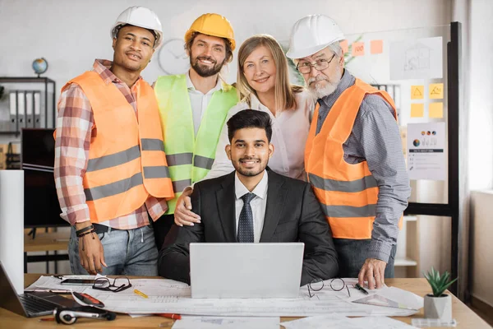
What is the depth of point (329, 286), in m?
1.82
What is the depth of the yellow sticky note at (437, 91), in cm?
335.7
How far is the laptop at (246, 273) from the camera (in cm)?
156.1
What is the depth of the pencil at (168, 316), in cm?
147.4
